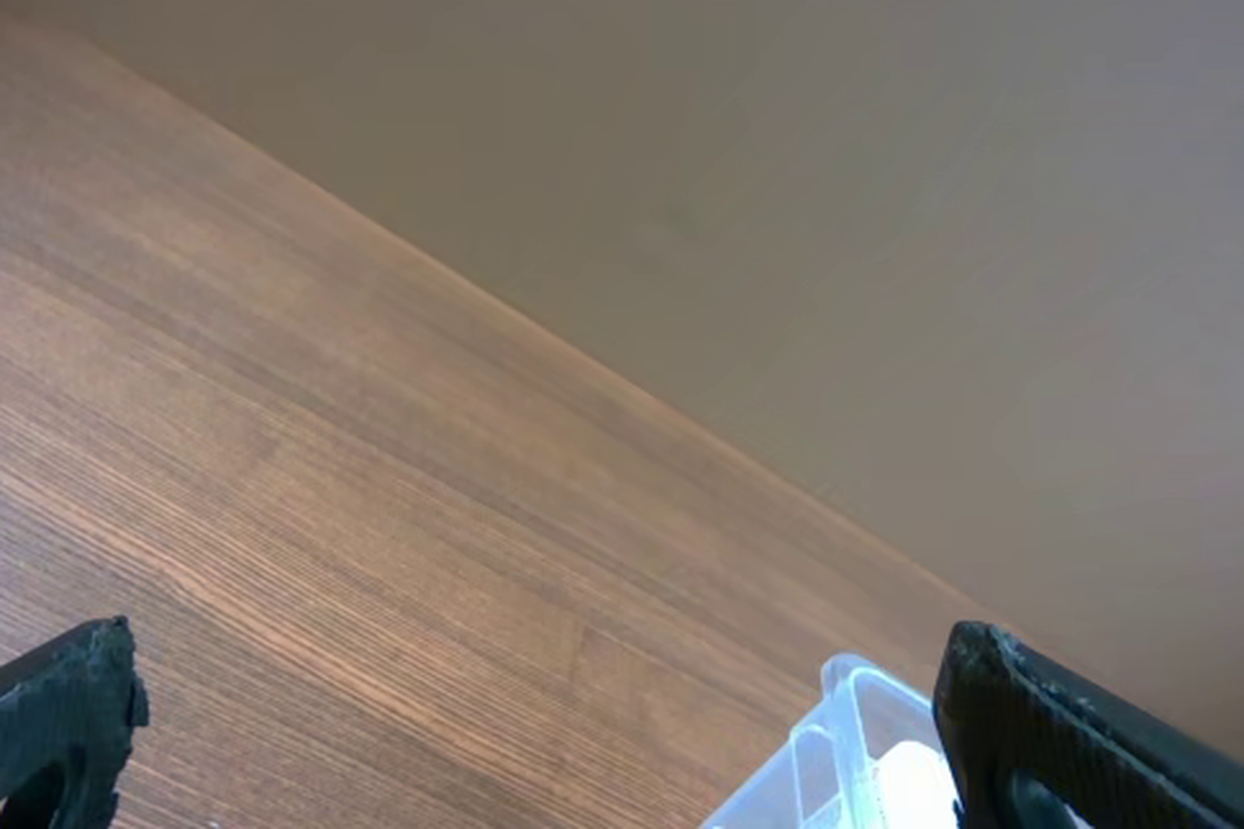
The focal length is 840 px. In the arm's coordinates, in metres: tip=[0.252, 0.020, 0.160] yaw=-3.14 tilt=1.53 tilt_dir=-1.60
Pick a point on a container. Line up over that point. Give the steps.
Container: at (857, 776)
Going straight down, the gripper lands: below the image
Gap right in the image ~ 0.157 m
Gap up in the image ~ 0.089 m
Image right, in the arm's axes = (cos(yaw), sin(yaw)) = (cos(-3.14), sin(-3.14)) = (-1.000, -0.002)
Image up, in the arm's axes = (-sin(yaw), cos(yaw)) = (0.002, -1.000)
Move = gap right * image right + gap up * image up = 0.157 * (-1.000, -0.002) + 0.089 * (0.002, -1.000) = (-0.157, -0.089) m
Goal = tip + move = (0.252, 0.020) + (-0.157, -0.089) = (0.095, -0.069) m
Distance to move = sqrt((-0.157)**2 + (-0.089)**2) = 0.180 m
Lined up before moving (within 0.02 m)? 0.180 >= 0.02, so no
